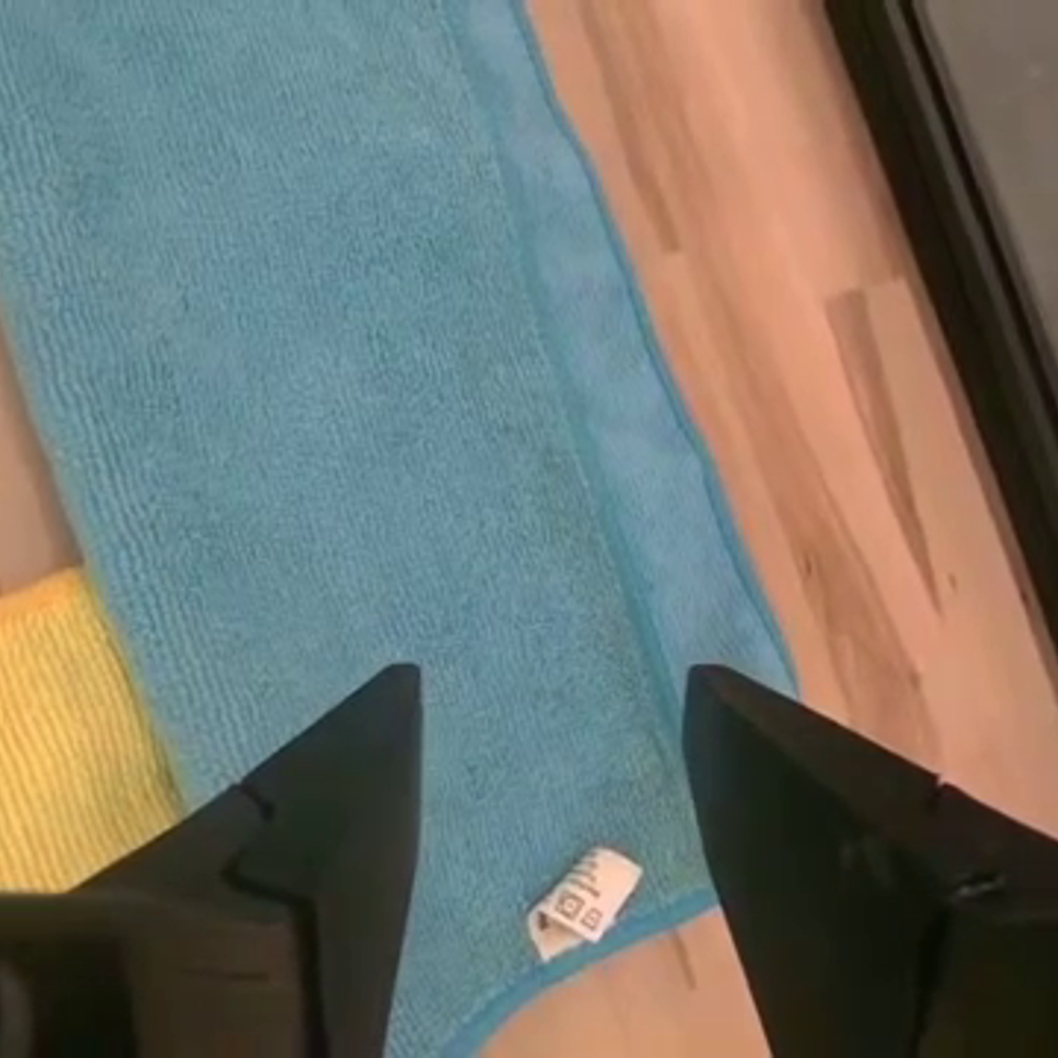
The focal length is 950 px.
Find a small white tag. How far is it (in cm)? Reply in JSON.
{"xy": [586, 894], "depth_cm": 22.5}
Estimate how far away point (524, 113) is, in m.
0.259
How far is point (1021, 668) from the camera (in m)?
0.310
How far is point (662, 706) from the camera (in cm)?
24.8
